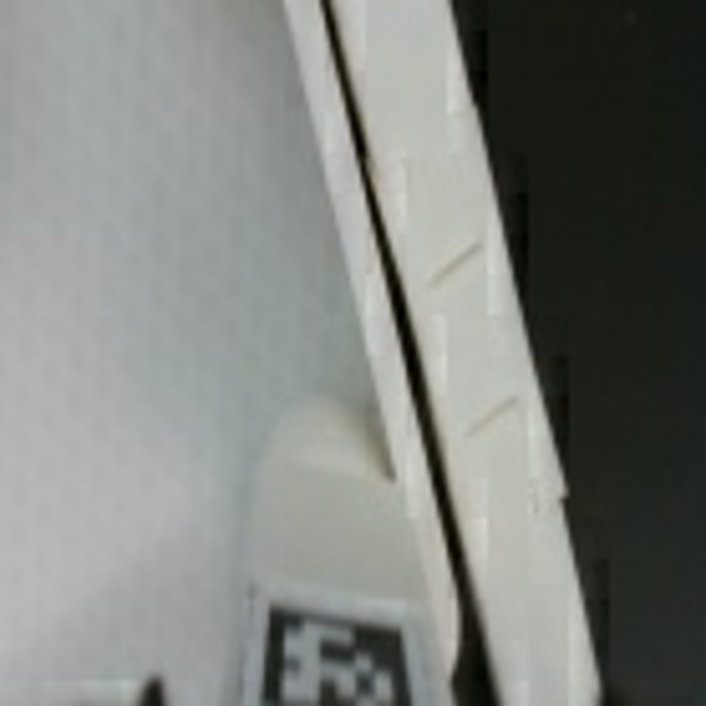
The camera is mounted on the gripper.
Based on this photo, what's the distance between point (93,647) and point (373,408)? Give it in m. Estimated: 0.076 m.
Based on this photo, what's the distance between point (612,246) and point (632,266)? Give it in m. Estimated: 0.006 m.
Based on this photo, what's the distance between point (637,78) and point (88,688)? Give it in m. Estimated: 0.155 m.
